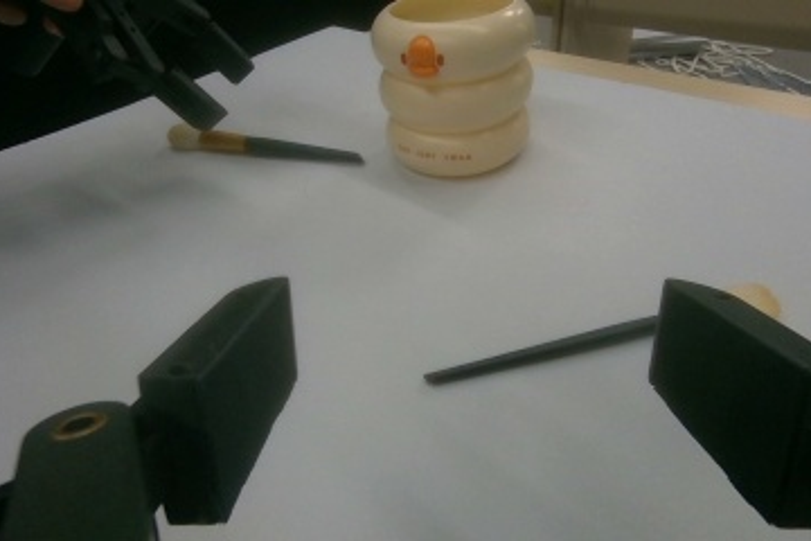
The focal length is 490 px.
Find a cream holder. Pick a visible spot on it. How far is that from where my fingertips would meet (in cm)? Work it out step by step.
Where the fingertips would meet: pixel (466, 299), depth: about 11.2 cm
Cream holder: pixel (447, 41), depth: about 27.1 cm
Forward = object depth - fingertip depth = 27.1 - 11.2 = 15.9 cm
Right of the fingertips: about 0.2 cm
Down from the fingertips: about -13.3 cm
Distance = sqrt(forward^2 + right^2 + down^2) = sqrt(15.9^2 + 0.2^2 + (-13.3)^2) = 20.7 cm
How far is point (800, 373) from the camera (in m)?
0.066
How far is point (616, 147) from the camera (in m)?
0.348
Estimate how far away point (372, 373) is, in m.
0.219
